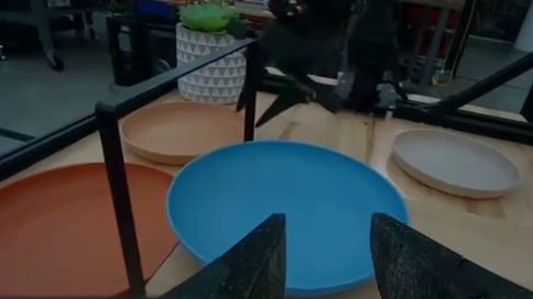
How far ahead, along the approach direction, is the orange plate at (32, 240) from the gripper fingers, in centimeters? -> 15.5 cm
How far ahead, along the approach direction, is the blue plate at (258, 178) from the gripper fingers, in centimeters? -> 21.4 cm
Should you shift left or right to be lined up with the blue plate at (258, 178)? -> left
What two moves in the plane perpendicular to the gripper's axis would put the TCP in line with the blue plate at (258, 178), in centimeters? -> 5.1 cm left / 6.6 cm down
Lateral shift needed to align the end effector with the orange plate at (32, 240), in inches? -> 9.1 in left
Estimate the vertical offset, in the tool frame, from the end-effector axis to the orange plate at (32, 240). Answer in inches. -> 3.8 in down
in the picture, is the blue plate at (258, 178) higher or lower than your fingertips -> higher
